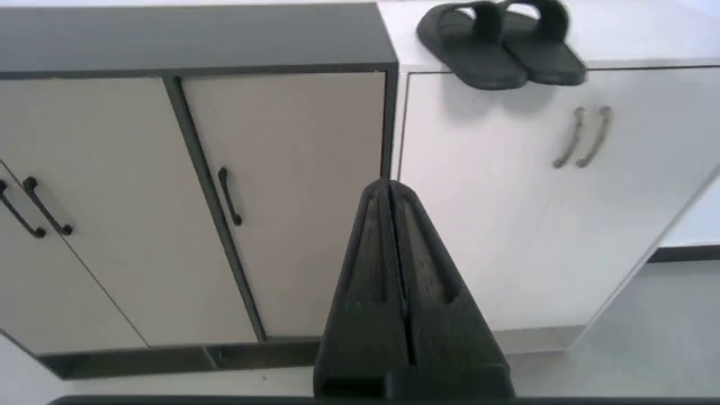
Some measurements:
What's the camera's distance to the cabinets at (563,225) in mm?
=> 496 mm from the camera.
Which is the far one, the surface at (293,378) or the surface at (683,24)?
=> It's the surface at (293,378).
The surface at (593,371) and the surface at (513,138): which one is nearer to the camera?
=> The surface at (513,138), by the look of it.
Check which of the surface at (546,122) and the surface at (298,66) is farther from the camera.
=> Probably the surface at (546,122).
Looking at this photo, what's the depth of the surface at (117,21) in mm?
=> It's about 443 mm away.
